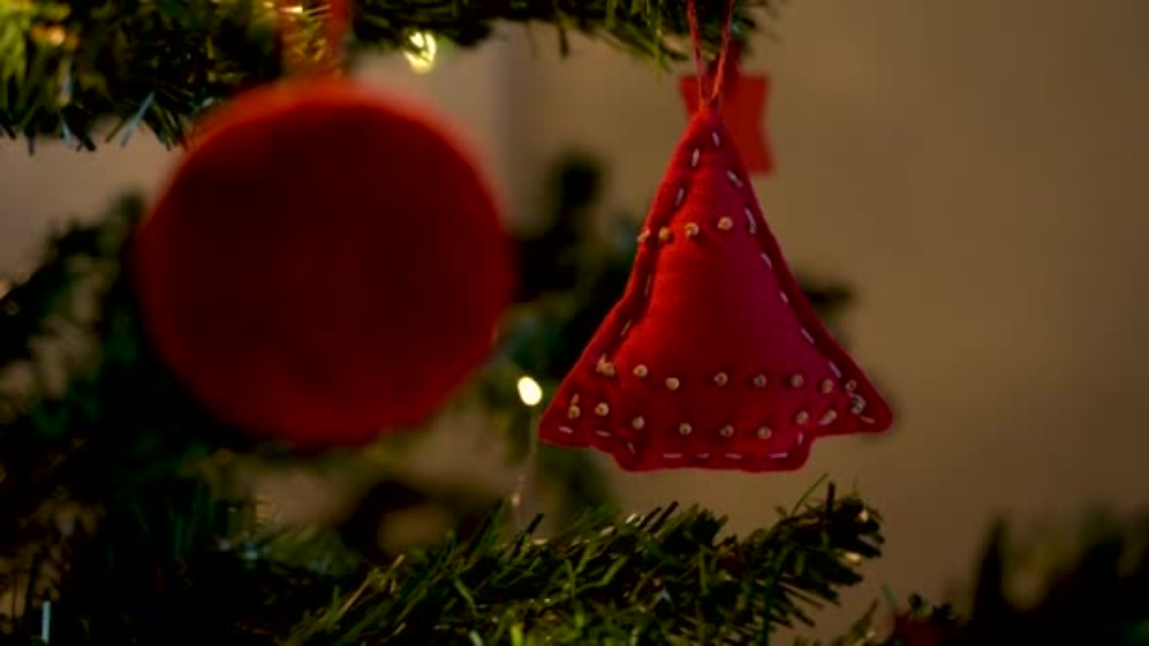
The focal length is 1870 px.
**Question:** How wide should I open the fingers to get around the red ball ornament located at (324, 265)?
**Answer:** 75 mm.

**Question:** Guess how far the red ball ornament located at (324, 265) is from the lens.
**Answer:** 367 mm.

